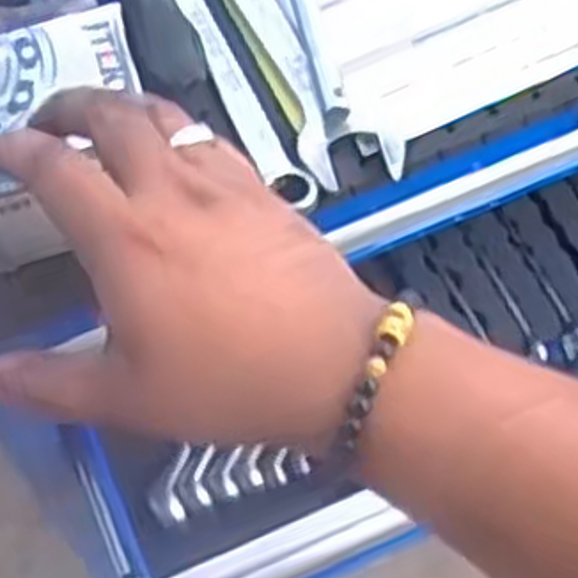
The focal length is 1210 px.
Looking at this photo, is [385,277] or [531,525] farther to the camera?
[385,277]

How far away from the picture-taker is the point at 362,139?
1.817 feet

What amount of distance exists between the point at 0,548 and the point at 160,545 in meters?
0.92

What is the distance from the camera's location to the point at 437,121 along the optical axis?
554mm

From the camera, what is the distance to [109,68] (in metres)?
0.52

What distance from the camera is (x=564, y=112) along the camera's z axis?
0.58m

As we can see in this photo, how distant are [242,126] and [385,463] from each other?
22.8cm

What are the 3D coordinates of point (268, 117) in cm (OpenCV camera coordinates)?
(-0.9, -8.0, 56.0)

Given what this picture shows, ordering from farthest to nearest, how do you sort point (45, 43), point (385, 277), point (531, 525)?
1. point (385, 277)
2. point (45, 43)
3. point (531, 525)

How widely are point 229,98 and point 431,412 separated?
24.1 centimetres

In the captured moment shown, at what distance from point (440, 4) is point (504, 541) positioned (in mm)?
299

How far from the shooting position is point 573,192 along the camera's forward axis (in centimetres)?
71.9

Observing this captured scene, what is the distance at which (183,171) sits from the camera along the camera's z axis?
16.24 inches

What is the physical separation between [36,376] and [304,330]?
0.10 meters

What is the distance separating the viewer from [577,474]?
1.221 ft

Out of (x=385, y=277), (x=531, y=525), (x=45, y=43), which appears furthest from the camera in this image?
(x=385, y=277)

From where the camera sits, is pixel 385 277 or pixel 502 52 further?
pixel 385 277

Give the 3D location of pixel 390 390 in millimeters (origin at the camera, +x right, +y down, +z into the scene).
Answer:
(31, 31, 377)

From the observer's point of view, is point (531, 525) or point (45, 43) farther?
point (45, 43)

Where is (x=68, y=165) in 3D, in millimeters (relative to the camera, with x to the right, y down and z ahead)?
(-73, -41, 396)

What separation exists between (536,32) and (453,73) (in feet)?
0.15

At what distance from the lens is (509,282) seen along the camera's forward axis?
0.70 metres

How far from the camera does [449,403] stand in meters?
0.38
